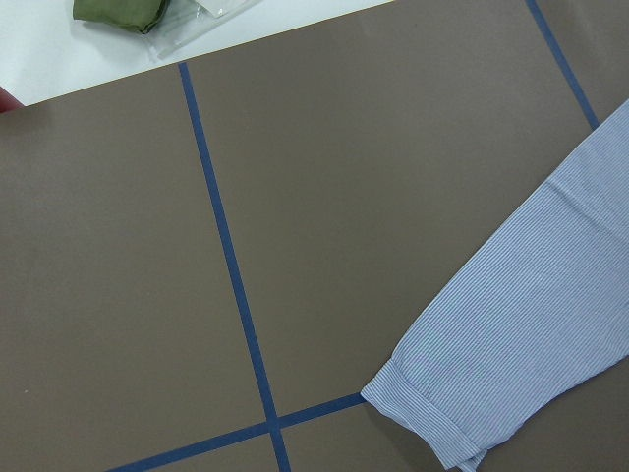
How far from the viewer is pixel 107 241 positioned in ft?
1.531

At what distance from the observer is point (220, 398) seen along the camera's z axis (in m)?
0.423

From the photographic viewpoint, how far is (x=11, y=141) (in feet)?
1.645

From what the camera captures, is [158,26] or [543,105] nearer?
[543,105]

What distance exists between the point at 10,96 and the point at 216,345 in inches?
16.60

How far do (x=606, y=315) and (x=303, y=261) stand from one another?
29.0cm

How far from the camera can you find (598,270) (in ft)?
1.433

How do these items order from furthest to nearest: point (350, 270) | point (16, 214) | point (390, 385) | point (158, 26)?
point (158, 26) → point (16, 214) → point (350, 270) → point (390, 385)

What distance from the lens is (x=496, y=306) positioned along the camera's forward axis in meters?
0.429

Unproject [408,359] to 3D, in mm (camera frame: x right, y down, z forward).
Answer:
(86, 111, 422)

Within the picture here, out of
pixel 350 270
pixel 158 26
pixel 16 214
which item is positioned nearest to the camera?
pixel 350 270

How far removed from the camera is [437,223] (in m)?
0.457

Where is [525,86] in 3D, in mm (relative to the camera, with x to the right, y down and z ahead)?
(227, -165, 492)

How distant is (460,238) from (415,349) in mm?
118

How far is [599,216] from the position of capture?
449mm

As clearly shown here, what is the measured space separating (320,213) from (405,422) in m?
0.210

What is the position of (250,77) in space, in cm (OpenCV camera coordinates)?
(-7.2, -18.0, 51.0)

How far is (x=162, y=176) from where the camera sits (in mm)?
483

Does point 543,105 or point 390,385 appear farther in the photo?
point 543,105

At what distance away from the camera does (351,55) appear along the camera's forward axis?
0.511m

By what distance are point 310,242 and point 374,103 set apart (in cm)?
16.9

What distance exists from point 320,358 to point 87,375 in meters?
0.222

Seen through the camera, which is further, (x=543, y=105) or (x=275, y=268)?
(x=543, y=105)
